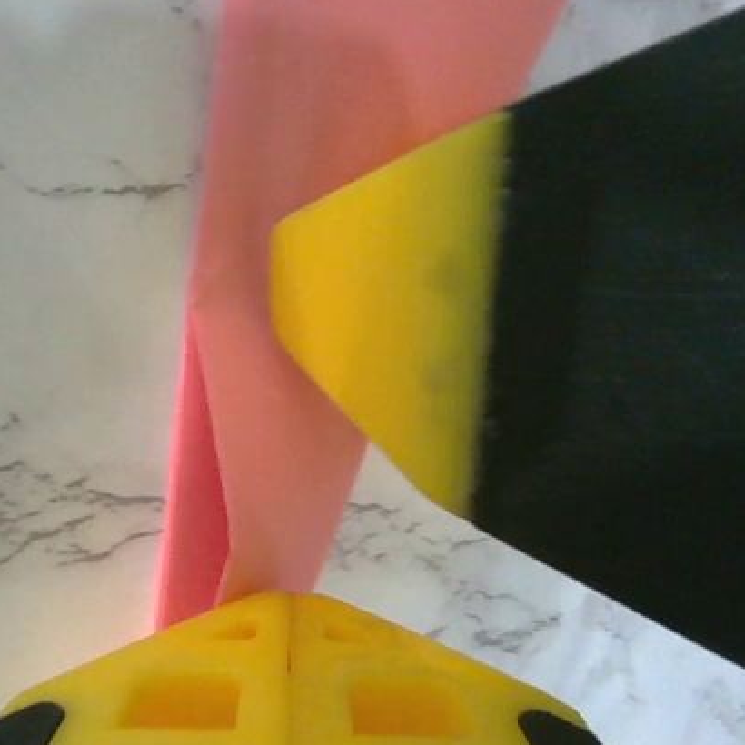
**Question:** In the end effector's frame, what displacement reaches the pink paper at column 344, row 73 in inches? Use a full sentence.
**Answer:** The arm brings its fingertips to the pink paper by translating the gripper 0.3 inches right, 2.6 inches up and 1.4 inches forward.

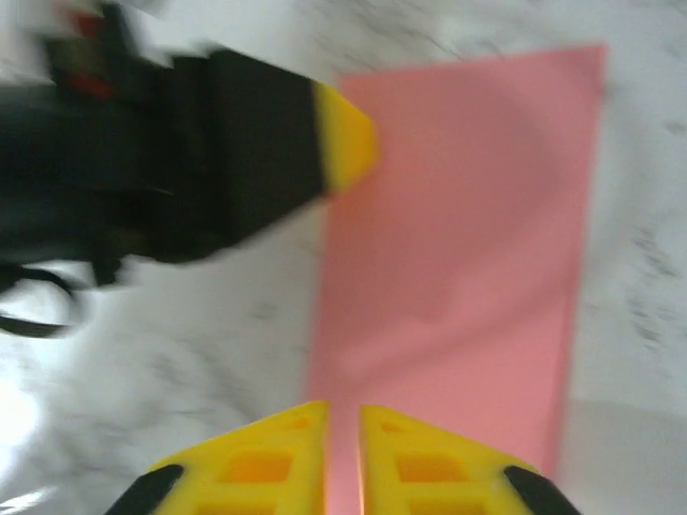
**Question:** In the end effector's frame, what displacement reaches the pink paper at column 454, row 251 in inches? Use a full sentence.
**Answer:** The arm brings its fingertips to the pink paper by translating the gripper 1.5 inches right, 0.4 inches up and 2.8 inches forward.

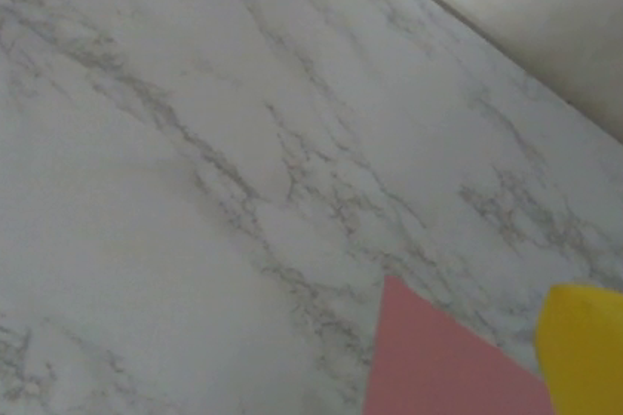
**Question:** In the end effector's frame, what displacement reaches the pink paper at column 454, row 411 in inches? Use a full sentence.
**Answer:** The arm brings its fingertips to the pink paper by translating the gripper 4.2 inches right, 7.7 inches down and 4.7 inches forward.

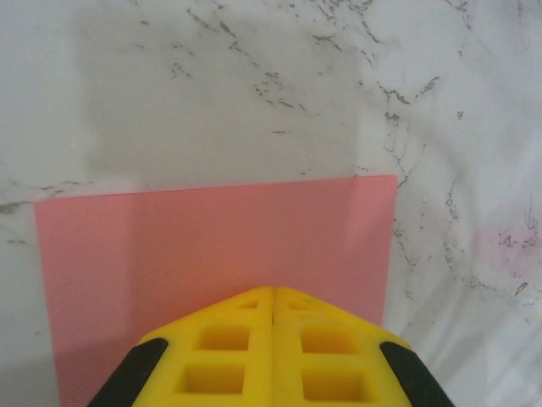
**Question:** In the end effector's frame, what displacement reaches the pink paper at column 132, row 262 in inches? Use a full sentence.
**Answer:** The arm brings its fingertips to the pink paper by translating the gripper 1.2 inches left, 1.1 inches up and 0.5 inches back.

